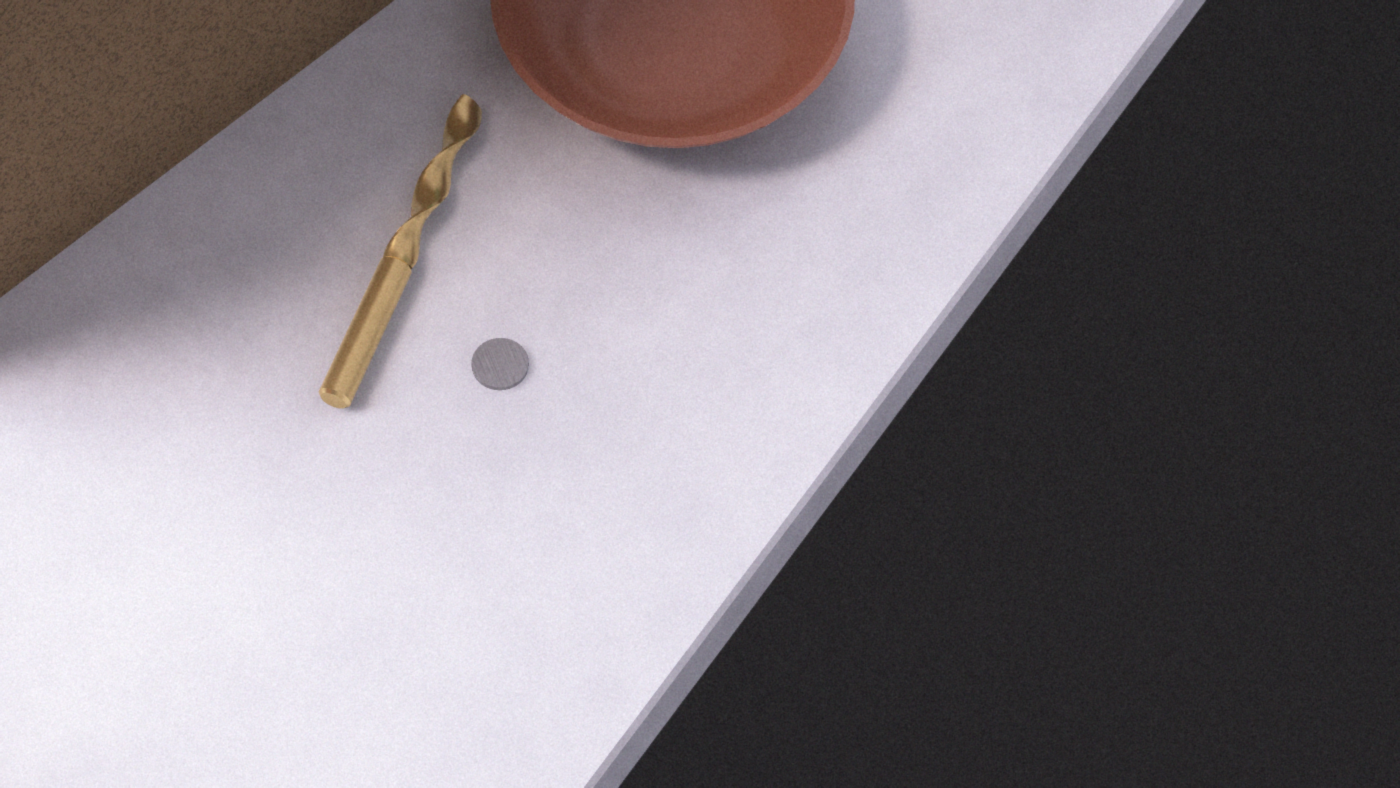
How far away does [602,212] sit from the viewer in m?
1.220

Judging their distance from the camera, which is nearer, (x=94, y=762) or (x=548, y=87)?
(x=94, y=762)

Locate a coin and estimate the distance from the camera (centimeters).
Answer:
(500, 364), 119.0 centimeters

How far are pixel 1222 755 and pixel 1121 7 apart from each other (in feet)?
2.976

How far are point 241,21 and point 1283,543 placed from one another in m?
1.095

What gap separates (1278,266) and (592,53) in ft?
3.512

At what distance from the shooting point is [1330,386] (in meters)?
2.205

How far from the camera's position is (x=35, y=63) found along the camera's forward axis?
1122mm

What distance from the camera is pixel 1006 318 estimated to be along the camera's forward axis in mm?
2223

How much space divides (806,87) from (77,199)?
238 millimetres

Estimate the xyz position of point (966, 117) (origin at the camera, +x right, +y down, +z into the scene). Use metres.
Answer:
(0.089, -0.092, 1.240)

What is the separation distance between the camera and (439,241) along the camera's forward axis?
1214mm

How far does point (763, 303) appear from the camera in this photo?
3.953 feet

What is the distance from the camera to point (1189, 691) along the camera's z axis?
2.110 m

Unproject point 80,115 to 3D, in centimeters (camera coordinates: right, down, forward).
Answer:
(-19.3, -8.7, 116.2)

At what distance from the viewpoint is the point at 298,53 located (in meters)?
1.235

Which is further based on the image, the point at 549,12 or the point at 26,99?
the point at 549,12
